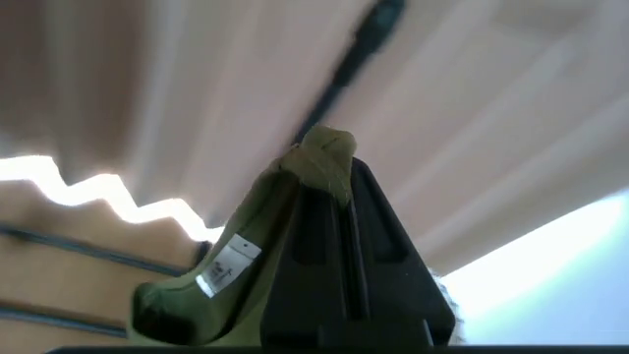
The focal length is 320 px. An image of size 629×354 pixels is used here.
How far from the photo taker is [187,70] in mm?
562

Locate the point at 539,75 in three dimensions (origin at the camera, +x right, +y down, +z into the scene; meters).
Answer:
(0.442, -0.203, 0.615)

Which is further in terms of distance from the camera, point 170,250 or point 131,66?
point 170,250

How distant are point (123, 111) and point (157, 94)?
0.286ft

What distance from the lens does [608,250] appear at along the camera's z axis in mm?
674

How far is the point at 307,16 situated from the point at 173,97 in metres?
0.296

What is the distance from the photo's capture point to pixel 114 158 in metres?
0.724

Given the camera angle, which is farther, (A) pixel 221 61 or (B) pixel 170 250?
(B) pixel 170 250

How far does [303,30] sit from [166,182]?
50.8 cm

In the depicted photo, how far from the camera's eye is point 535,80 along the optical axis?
24.49 inches

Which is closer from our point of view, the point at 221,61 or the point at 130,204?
the point at 221,61

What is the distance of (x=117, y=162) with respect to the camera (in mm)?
736

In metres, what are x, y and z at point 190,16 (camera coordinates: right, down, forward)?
(-0.189, -0.253, 0.492)

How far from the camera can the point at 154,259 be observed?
77.6 cm

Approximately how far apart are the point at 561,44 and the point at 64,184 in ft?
3.545

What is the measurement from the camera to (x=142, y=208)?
2.676 ft

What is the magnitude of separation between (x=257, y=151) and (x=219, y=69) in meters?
0.212

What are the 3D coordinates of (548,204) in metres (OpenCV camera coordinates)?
(0.540, 0.056, 0.722)

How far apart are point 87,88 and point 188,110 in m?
0.177

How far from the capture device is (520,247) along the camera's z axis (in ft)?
2.601

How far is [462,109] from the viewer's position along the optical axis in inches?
26.02
